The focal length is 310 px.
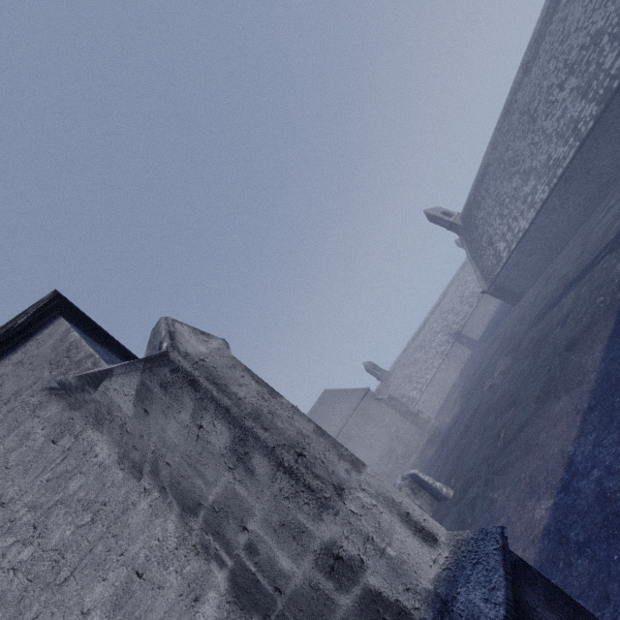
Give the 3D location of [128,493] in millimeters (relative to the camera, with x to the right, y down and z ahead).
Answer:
(-1693, 1711, 2889)

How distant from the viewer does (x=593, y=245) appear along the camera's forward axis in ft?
51.0

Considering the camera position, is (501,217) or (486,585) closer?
(486,585)

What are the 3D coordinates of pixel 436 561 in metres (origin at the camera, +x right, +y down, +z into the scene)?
(0.74, 1.47, 1.81)

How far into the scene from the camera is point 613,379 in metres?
7.00

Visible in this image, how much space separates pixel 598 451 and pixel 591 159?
69.9ft

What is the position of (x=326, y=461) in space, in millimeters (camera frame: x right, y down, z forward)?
(119, 1061, 2170)

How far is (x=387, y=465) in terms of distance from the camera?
98.2 feet

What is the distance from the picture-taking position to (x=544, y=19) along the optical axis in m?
20.5

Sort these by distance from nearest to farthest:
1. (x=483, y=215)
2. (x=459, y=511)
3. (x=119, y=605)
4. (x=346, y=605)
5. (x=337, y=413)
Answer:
1. (x=346, y=605)
2. (x=119, y=605)
3. (x=459, y=511)
4. (x=483, y=215)
5. (x=337, y=413)

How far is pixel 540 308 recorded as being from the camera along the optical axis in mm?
18766

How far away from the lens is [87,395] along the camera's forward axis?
328 cm

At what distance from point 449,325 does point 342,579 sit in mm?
54337

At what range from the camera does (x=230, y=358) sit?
2840 millimetres

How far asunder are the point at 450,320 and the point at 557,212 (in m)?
31.7

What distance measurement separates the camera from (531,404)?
10.9 meters

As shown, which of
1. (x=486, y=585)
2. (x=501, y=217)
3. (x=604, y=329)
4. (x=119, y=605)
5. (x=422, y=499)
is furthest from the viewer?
(x=501, y=217)

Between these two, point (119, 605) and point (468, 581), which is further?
point (119, 605)

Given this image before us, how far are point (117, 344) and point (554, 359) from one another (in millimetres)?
13619

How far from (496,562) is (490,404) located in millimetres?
17409

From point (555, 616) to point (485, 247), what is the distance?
3363 centimetres

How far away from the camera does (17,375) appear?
369 cm

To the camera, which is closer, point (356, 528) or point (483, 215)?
point (356, 528)
